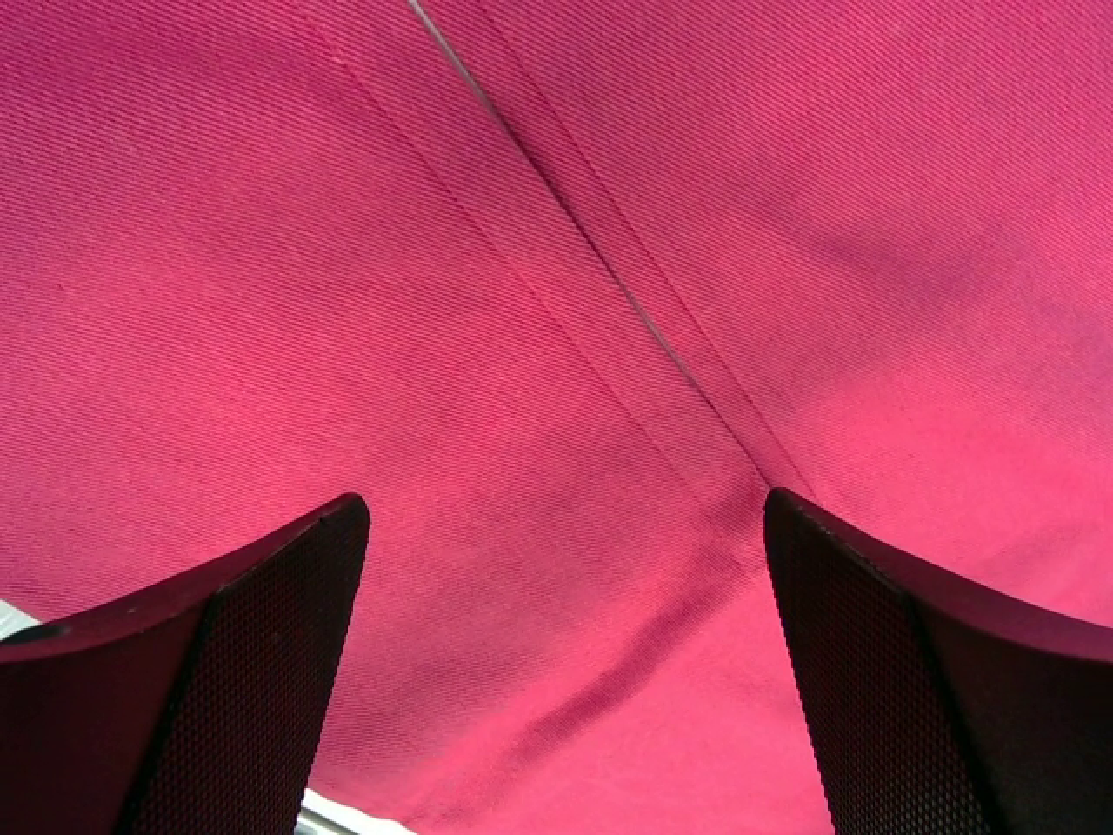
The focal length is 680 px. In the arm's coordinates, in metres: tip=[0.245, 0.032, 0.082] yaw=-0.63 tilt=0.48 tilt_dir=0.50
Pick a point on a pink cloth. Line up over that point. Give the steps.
Pink cloth: pixel (296, 282)
Spot straight below the gripper: (509, 380)
Error right in the picture ≈ -0.058 m
Error up in the picture ≈ 0.036 m
Picture right, in the arm's axes = (cos(yaw), sin(yaw)) = (cos(-0.63), sin(-0.63)) = (0.808, -0.589)
Picture up, in the arm's axes = (-sin(yaw), cos(yaw)) = (0.589, 0.808)
Move = error right * picture right + error up * picture up = -0.058 * (0.808, -0.589) + 0.036 * (0.589, 0.808) = (-0.026, 0.063) m
Goal = tip + move = (0.245, 0.032) + (-0.026, 0.063) = (0.219, 0.095) m
Distance to move = sqrt((-0.026)^2 + 0.063^2) = 0.068 m
Lined up before moving (within 0.02 m)? 0.068 >= 0.02, so no
